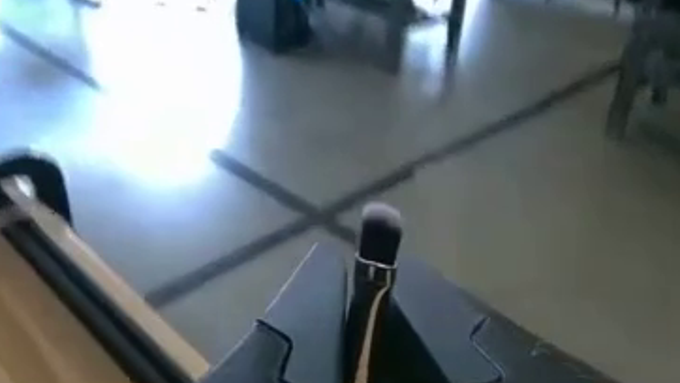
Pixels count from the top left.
What distance is the brush near 376,239 from the camera at?
A) 0.03m B) 0.04m C) 0.06m D) 0.10m
Answer:
D
Range to point 590,209?
A) 2.18m B) 4.07m C) 1.17m D) 0.63m
Answer:
A
How much more depth does point 485,248 have than point 434,291?
A) 1.87m B) 1.23m
Answer:
A
How far back from the lens is point 213,89?
A) 1.39m B) 0.96m C) 2.91m D) 2.01m
Answer:
C
Roughly how far is the brush near 376,239 from point 590,209 in the actual scene?
A) 1.11m B) 1.58m C) 3.23m D) 2.26m
Answer:
D
In terms of distance to the camera, which is greater: point 412,286 or point 649,368?
A) point 649,368 B) point 412,286
Answer:
A
I want to know how far point 109,175 is from the camera.
A) 1.18m B) 0.63m C) 2.19m
Answer:
C
